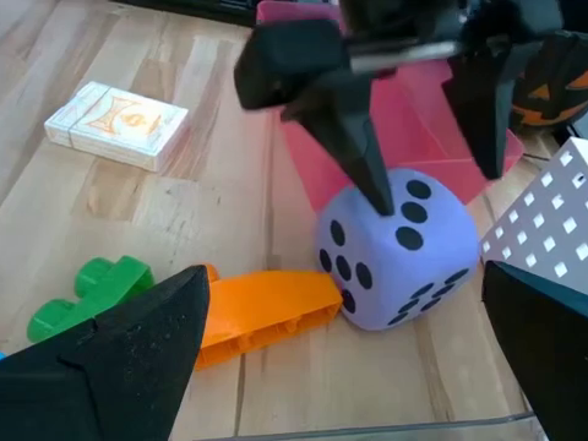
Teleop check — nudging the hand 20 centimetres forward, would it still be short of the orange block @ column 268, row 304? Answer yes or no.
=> no
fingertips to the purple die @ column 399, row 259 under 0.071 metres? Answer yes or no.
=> no
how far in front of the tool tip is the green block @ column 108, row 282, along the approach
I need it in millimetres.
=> Looks like 103 millimetres.
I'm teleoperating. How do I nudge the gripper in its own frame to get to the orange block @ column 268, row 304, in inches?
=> Go 1.6 inches to the left, 3.0 inches down and 4.3 inches forward.
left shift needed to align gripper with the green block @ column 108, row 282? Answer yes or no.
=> yes
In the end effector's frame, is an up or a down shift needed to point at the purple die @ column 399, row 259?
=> In the gripper's own frame, pointing straight at the purple die @ column 399, row 259 requires the gripper to move down.
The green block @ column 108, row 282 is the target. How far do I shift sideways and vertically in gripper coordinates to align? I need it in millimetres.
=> The in-plane displacement from the gripper axis to the green block @ column 108, row 282 amounts to 130 millimetres to the left and 58 millimetres down.
